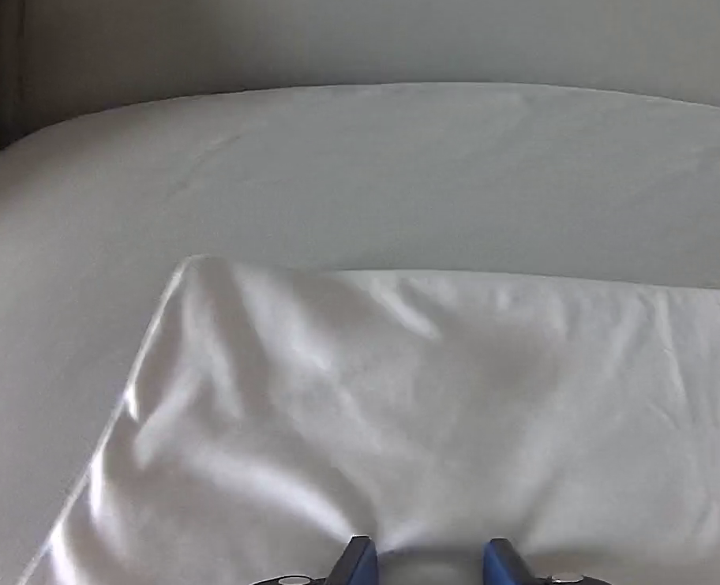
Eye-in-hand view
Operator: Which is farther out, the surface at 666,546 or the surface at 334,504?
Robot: the surface at 334,504
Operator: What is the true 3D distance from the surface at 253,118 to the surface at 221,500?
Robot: about 352 millimetres
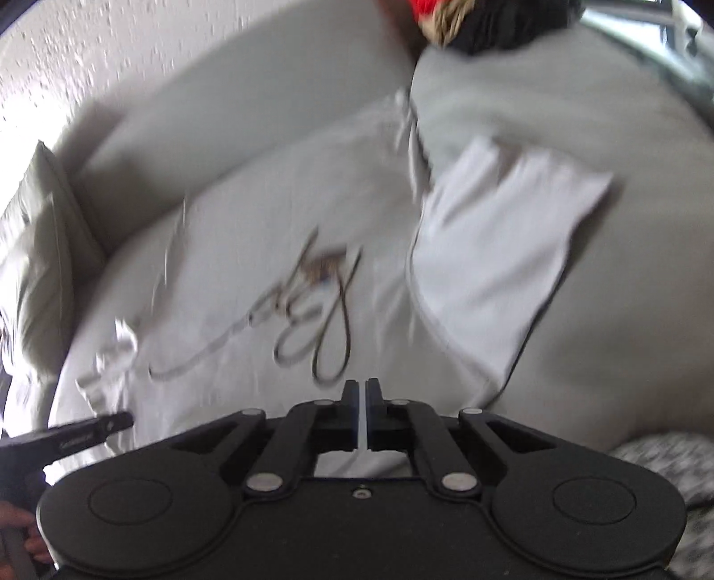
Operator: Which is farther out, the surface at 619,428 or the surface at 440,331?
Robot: the surface at 440,331
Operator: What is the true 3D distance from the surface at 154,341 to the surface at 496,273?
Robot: about 368 millimetres
